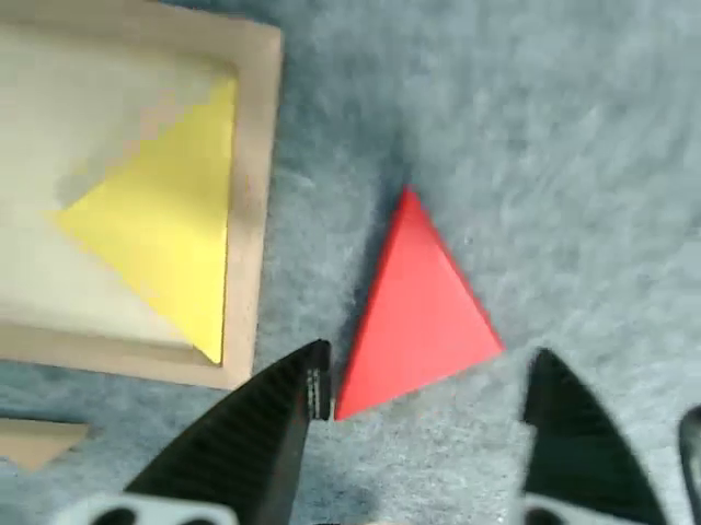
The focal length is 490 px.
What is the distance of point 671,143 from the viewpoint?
0.138m

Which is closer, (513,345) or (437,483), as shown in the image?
(513,345)

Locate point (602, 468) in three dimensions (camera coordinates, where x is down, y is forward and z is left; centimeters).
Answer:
(3.4, 8.3, -4.0)

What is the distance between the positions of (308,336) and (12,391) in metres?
0.119

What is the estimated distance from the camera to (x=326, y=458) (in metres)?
0.207

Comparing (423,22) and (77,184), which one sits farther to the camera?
(77,184)

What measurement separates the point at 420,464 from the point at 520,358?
6.7 centimetres

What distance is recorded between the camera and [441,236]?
0.154 meters

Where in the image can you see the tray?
(256, 164)

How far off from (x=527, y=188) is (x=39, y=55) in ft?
0.453

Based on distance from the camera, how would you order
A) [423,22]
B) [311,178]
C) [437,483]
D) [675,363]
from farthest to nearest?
1. [437,483]
2. [675,363]
3. [311,178]
4. [423,22]

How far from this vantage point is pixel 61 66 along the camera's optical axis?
13.1 centimetres

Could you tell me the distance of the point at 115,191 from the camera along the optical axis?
13.8 centimetres

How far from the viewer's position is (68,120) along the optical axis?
0.138m

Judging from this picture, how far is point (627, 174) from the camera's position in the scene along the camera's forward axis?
0.469 ft

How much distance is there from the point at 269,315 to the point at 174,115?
0.071m

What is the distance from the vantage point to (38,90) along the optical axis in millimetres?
134

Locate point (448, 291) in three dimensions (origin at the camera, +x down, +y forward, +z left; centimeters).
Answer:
(0.9, 15.6, -2.7)
